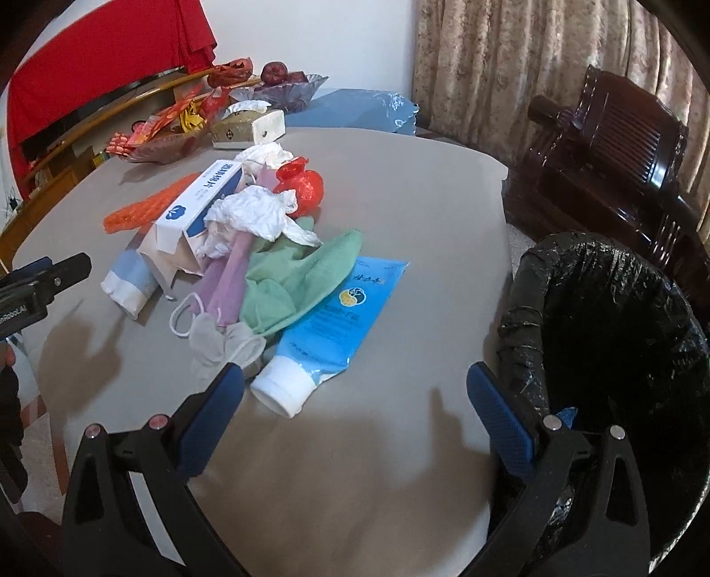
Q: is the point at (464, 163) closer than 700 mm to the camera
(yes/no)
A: yes
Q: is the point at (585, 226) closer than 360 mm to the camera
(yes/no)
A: no
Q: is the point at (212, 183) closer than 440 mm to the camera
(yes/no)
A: yes
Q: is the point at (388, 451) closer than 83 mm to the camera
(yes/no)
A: no
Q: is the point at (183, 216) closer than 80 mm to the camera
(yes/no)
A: no
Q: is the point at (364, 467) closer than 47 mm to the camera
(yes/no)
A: no
